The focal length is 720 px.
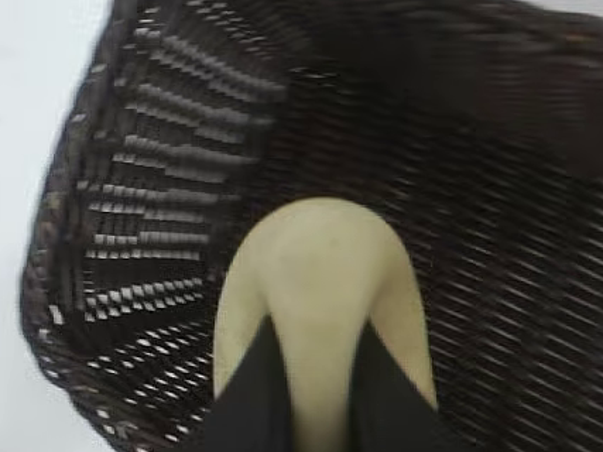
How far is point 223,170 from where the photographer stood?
13.51 inches

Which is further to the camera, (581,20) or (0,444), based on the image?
(0,444)

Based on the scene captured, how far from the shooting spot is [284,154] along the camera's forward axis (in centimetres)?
34.2

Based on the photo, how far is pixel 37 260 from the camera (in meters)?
0.299

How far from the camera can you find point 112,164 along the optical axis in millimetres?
303

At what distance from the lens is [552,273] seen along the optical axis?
284 millimetres

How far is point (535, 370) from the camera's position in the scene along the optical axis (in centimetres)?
28.4

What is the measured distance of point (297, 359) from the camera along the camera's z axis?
100 millimetres

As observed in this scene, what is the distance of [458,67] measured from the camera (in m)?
0.241

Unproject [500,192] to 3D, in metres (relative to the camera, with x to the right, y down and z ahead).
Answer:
(0.081, -0.014, 0.296)

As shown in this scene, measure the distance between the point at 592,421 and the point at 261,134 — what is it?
0.186 metres

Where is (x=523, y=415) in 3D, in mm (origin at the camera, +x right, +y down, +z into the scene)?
(85, 72, 284)

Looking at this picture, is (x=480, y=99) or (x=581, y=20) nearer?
(x=581, y=20)

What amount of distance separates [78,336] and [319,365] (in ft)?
0.720

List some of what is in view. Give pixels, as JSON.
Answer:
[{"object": "pastry", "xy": [317, 270]}]

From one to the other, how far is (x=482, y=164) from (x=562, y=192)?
1.32 inches

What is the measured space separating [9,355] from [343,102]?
253 millimetres

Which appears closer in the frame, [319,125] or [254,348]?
[254,348]
